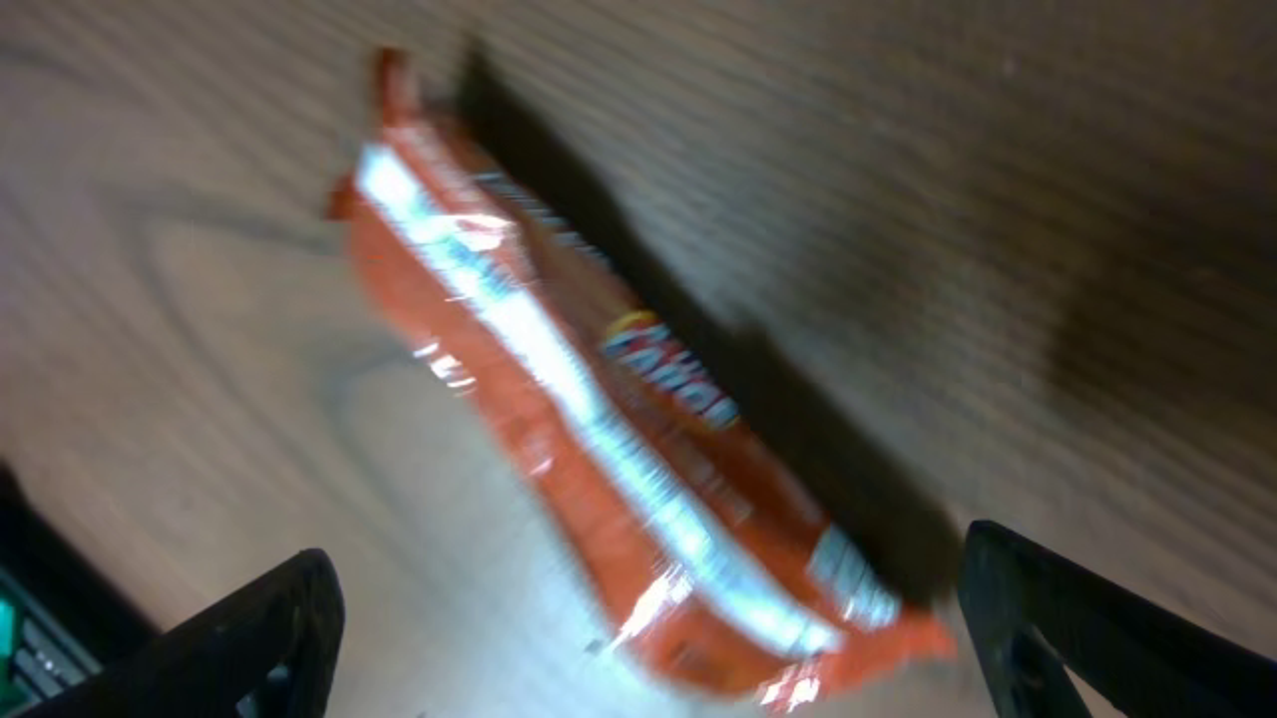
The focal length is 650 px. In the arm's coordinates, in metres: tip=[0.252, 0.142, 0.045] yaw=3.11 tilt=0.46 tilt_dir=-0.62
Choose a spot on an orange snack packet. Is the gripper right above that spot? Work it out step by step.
Orange snack packet: at (751, 609)
Where the gripper would land: (689, 519)
Error right in the picture ≈ 0.011 m
Error up in the picture ≈ -0.016 m
Picture right, in the arm's axes = (cos(yaw), sin(yaw)) = (cos(3.11), sin(3.11)) = (-1.000, 0.032)
Picture up, in the arm's axes = (-sin(yaw), cos(yaw)) = (-0.032, -1.000)
Move = error right × picture right + error up × picture up = 0.011 × (-1.000, 0.032) + (-0.016) × (-0.032, -1.000) = (-0.010, 0.016) m
New position = tip + move = (0.252, 0.142) + (-0.010, 0.016) = (0.242, 0.158) m
Distance to move = √((-0.010)² + 0.016²) = 0.019 m
Lined up (within 0.02 m)? 0.019 < 0.02, so yes
